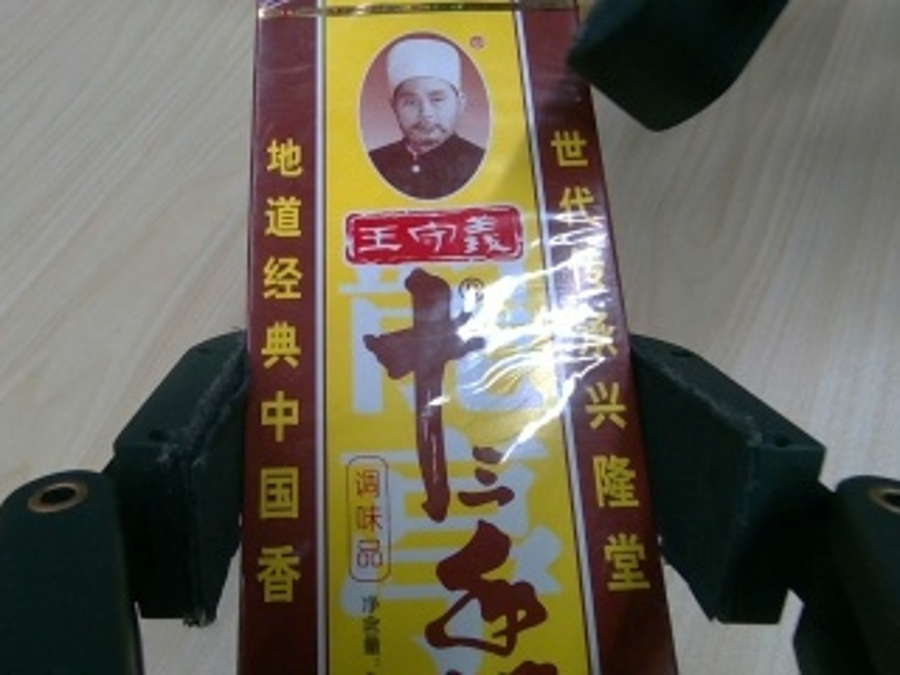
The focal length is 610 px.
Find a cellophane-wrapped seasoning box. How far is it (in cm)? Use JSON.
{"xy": [451, 555], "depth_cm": 7.4}
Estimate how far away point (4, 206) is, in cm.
26.2
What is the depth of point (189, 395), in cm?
7.3
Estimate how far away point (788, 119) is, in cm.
20.6
